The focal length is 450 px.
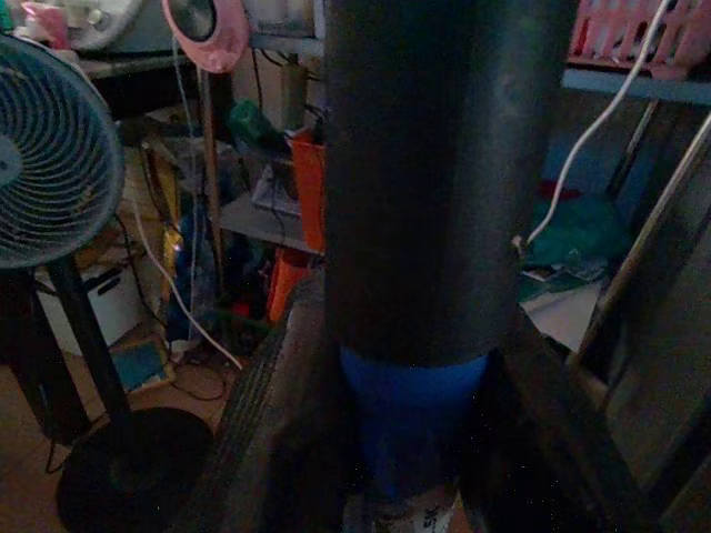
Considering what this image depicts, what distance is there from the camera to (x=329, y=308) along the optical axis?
61mm

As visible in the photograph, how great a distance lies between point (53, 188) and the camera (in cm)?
50.4

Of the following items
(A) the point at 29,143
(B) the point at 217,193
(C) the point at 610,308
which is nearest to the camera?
(A) the point at 29,143

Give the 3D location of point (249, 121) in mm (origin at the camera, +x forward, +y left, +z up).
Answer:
(853, 202, 267)

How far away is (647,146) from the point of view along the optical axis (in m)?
0.873

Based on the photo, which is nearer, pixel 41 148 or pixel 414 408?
pixel 414 408

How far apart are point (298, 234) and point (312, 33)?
37.2 centimetres

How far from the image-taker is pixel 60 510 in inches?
32.69

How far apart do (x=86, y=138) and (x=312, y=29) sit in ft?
1.212

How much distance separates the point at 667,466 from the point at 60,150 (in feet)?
2.702

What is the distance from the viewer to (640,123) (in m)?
0.842

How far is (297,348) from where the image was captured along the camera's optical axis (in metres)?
0.064

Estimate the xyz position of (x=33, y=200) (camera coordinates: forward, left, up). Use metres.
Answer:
(0.497, 0.357, 0.069)

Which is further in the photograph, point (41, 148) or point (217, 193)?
point (217, 193)

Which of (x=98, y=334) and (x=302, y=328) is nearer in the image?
(x=302, y=328)

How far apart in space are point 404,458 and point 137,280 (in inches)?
49.32

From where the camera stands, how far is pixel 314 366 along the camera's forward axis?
0.202ft

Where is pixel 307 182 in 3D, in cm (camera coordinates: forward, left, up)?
(78.2, 8.4, 13.8)

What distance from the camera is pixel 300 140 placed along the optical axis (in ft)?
2.568

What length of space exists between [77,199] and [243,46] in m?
0.342

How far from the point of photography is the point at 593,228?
2.640ft

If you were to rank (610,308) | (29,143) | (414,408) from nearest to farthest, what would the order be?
1. (414,408)
2. (29,143)
3. (610,308)
